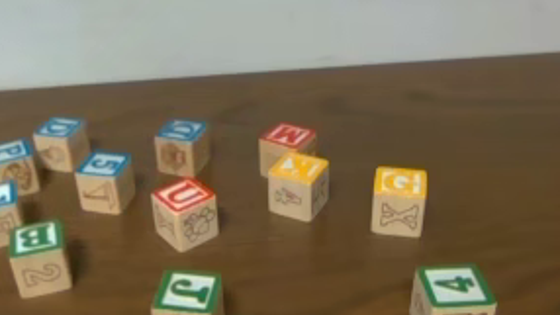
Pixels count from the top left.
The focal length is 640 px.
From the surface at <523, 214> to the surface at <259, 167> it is 18 centimetres.
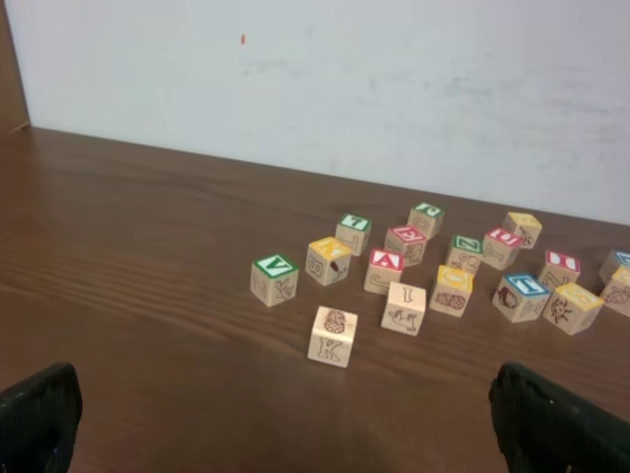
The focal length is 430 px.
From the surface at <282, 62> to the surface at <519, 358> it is 44 centimetres.
